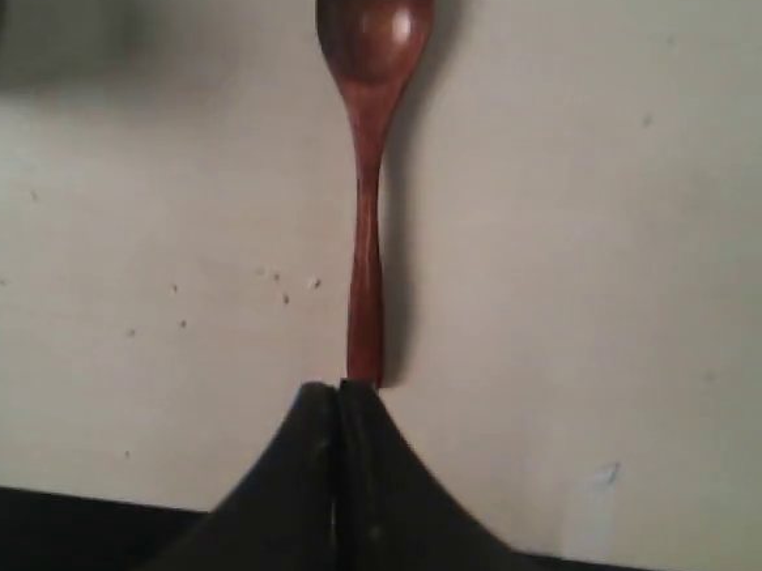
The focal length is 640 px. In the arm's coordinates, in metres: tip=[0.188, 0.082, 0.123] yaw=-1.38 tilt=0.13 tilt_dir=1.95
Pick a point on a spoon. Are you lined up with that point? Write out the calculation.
Spoon: pixel (374, 12)
Spot straight below the gripper: (380, 213)
Error right in the image ≈ -0.006 m
Error up in the image ≈ 0.070 m
Image right, in the arm's axes = (cos(yaw), sin(yaw)) = (cos(-1.38), sin(-1.38)) = (0.190, -0.982)
Image up, in the arm's axes = (-sin(yaw), cos(yaw)) = (0.982, 0.190)
Move = error right × image right + error up × image up = -0.006 × (0.190, -0.982) + 0.070 × (0.982, 0.190) = (0.068, 0.019) m
Target = tip + move = (0.188, 0.082) + (0.068, 0.019) = (0.256, 0.101) m
Length of the move = √(0.068² + 0.019²) = 0.071 m
Lined up (within 0.02 m)? 0.071 ≥ 0.02, so no
